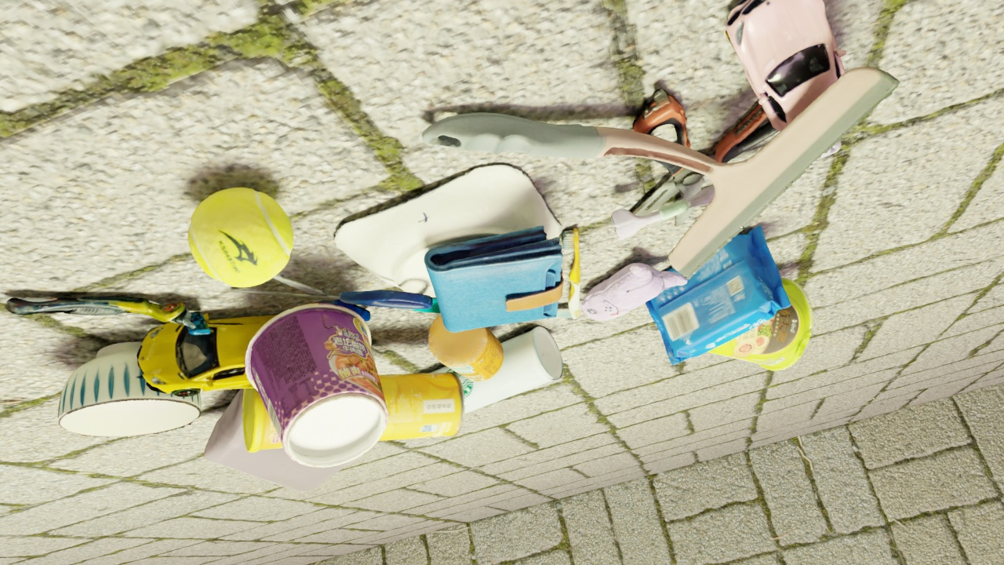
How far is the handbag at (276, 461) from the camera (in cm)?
82.7
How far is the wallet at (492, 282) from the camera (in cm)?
59.1
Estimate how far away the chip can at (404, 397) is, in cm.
72.5
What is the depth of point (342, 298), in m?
0.61
